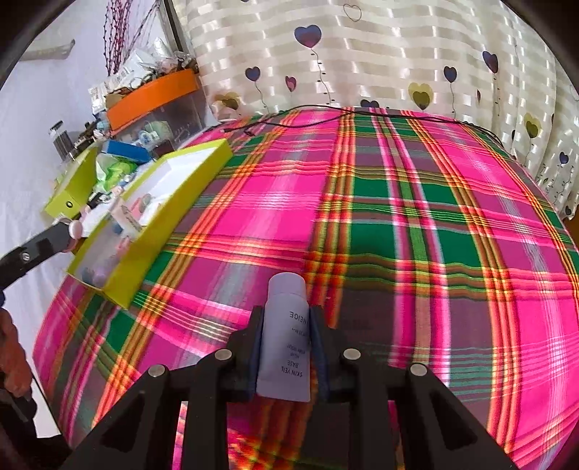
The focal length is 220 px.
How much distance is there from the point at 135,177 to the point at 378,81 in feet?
2.156

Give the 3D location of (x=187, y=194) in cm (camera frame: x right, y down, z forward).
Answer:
(-12.1, -7.2, 24.3)

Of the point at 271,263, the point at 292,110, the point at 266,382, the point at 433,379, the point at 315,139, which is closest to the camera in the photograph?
the point at 433,379

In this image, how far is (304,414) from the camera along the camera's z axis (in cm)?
9.6

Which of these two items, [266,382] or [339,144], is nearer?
[266,382]

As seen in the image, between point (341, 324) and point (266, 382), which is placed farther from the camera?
point (341, 324)

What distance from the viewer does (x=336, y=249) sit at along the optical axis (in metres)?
0.167

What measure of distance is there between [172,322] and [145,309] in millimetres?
40

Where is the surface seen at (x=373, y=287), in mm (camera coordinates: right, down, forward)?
(57, 22, 139)

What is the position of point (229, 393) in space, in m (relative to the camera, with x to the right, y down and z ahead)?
(-0.020, 0.049, 0.065)

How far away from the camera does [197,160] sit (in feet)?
1.141

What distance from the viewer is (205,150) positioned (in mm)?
331

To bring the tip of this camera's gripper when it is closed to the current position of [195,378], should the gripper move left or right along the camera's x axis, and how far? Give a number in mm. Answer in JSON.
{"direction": "left", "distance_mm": 33}

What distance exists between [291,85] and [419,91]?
335 millimetres

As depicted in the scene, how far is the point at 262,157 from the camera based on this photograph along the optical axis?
303 mm

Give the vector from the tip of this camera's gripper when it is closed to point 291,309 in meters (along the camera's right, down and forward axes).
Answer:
(0.001, -0.009, -0.020)

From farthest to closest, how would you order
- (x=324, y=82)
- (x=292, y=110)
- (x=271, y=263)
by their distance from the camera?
(x=292, y=110) → (x=324, y=82) → (x=271, y=263)

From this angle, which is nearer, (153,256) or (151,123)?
(153,256)

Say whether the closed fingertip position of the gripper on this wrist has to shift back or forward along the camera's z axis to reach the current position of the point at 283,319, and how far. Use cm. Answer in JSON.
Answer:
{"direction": "back", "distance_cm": 2.5}

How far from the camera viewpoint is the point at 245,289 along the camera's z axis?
159 mm

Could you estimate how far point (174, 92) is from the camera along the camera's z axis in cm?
40.9

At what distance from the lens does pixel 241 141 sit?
0.386 m

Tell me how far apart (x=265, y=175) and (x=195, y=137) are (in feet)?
1.449

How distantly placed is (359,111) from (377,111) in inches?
1.74

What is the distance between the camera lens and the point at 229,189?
262 mm

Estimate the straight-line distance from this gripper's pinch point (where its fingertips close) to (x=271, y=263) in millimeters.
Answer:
52

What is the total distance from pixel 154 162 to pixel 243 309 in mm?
560
